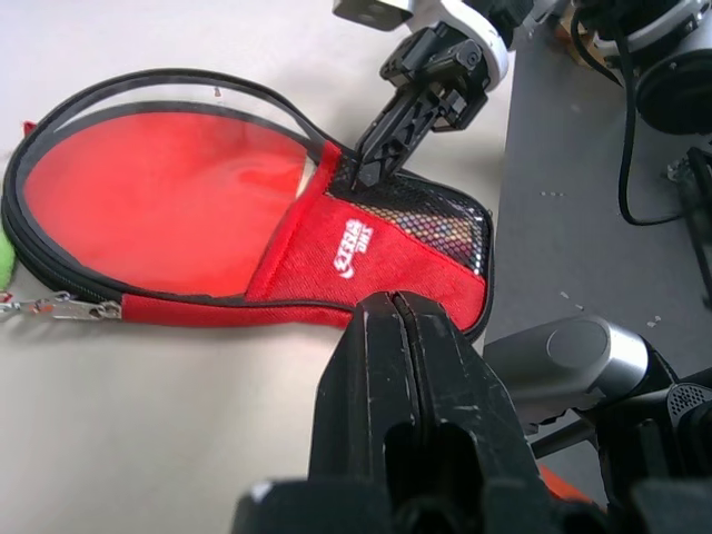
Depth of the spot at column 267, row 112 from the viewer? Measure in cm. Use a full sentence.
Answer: The z-distance from the camera to the spot at column 267, row 112 is 28.8 cm.
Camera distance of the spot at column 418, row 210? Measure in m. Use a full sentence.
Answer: Relative to the camera, the spot at column 418, row 210 sits at a depth of 0.265 m.
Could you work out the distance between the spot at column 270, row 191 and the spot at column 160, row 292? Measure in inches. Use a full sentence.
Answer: The segment joining the spot at column 270, row 191 and the spot at column 160, row 292 has a length of 3.5 in.
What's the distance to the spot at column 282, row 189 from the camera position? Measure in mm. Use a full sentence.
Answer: The z-distance from the camera to the spot at column 282, row 189 is 258 mm.
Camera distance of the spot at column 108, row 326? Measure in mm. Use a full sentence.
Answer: Measured from the camera, the spot at column 108, row 326 is 194 mm away.
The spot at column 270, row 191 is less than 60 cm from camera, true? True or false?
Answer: true
